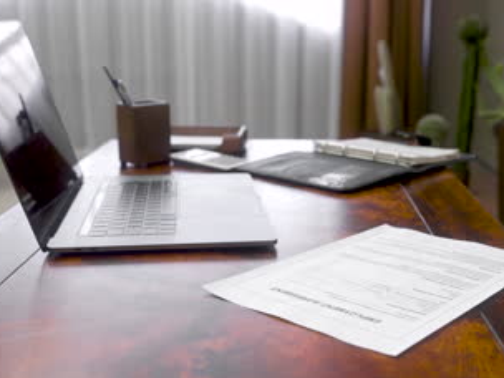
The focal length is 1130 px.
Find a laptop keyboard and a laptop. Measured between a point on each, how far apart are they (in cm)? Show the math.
Laptop keyboard: pixel (135, 209), depth ≈ 118.2 cm
Laptop: pixel (92, 198), depth ≈ 124.0 cm
Offset across the image ≈ 5.8 cm
Depth offset = 124.0 - 118.2 = 5.8 cm
Total distance = sqrt(offset across the image^2 + depth offset^2) = sqrt(5.8^2 + 5.8^2) = 8.2 cm
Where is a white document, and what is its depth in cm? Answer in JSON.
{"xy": [380, 285], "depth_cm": 97.5}
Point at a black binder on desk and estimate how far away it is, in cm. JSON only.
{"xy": [334, 169], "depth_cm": 138.5}
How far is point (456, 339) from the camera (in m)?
0.90
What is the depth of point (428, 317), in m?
0.92
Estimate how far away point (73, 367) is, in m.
0.86
